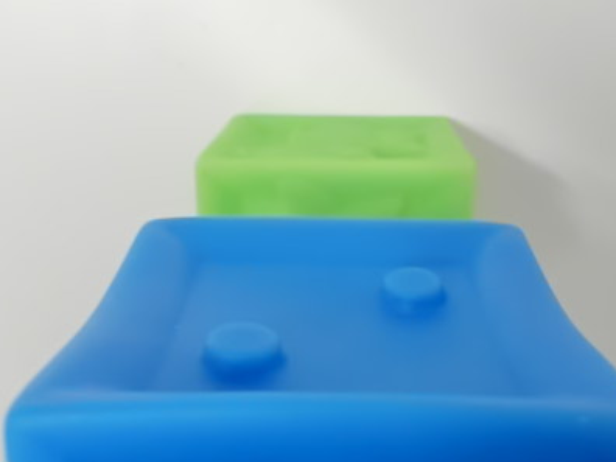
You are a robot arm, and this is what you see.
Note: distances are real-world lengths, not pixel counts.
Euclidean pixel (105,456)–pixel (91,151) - 5.5 inches.
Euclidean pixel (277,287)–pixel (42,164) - 4.9 inches.
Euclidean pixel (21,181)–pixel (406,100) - 3.9 inches.
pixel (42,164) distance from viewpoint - 7.9 inches.
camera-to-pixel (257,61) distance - 7.5 inches.
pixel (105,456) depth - 2.8 inches.
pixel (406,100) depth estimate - 7.6 inches.
